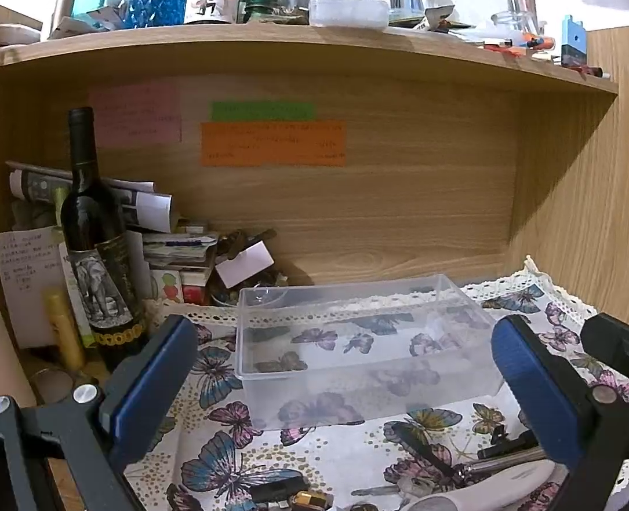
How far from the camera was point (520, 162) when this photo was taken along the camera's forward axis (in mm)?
534

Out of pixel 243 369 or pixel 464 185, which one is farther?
pixel 464 185

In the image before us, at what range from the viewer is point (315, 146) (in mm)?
487

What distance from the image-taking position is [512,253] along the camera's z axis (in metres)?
0.581

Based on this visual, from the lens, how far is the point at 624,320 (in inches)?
13.14

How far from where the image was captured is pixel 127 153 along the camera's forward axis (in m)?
0.443

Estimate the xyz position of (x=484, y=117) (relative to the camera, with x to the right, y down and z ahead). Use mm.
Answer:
(279, -223, 506)

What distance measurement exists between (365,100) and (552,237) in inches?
14.35

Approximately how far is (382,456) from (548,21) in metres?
0.655

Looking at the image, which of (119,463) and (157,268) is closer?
(119,463)

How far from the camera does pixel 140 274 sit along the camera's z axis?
1.229 feet

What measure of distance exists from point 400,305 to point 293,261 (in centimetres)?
17.9

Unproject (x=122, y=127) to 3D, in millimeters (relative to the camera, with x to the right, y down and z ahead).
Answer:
(-276, -171, 428)

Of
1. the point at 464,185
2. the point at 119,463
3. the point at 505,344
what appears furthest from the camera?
the point at 464,185

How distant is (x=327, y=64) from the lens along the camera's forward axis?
353mm

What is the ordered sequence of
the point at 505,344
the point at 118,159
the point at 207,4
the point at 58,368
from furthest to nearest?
the point at 118,159
the point at 58,368
the point at 207,4
the point at 505,344

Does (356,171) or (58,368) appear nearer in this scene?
(58,368)

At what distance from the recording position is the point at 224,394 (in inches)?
13.20

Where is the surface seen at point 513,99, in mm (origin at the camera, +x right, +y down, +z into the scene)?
(340, -262, 500)

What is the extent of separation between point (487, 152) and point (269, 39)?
0.436m

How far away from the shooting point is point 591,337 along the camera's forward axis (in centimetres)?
11.0

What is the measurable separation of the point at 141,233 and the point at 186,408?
0.189m

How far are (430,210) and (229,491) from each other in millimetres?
485
